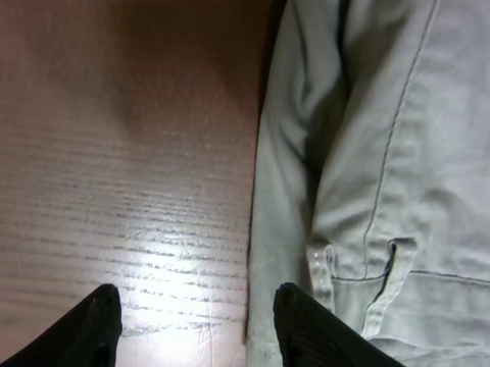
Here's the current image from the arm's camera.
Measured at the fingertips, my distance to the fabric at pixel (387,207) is 108 mm.
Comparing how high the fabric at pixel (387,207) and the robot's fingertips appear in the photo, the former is higher.
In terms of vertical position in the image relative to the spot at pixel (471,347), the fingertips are further up.
